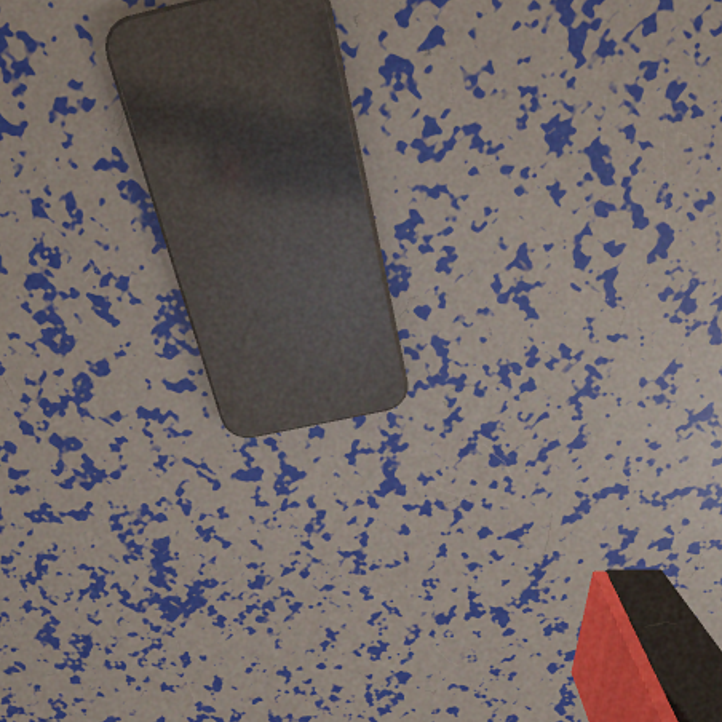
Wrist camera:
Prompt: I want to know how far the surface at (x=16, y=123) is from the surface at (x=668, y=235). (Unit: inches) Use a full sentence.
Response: Taking depth into account, the surface at (x=16, y=123) and the surface at (x=668, y=235) are 9.1 inches apart.

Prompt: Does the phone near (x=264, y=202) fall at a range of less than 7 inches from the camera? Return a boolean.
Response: false

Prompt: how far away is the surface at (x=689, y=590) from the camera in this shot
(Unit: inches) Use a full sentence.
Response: Seen from the camera, the surface at (x=689, y=590) lies at a depth of 13.3 inches.

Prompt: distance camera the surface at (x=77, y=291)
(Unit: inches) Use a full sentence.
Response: The surface at (x=77, y=291) appears at a camera distance of 11.1 inches.

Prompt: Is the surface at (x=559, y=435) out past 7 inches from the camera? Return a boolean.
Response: true

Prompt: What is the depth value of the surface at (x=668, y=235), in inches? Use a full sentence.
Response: The camera sees the surface at (x=668, y=235) at a depth of 11.0 inches.

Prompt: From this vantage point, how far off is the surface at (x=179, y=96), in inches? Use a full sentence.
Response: Relative to the camera, the surface at (x=179, y=96) sits at a depth of 9.9 inches.

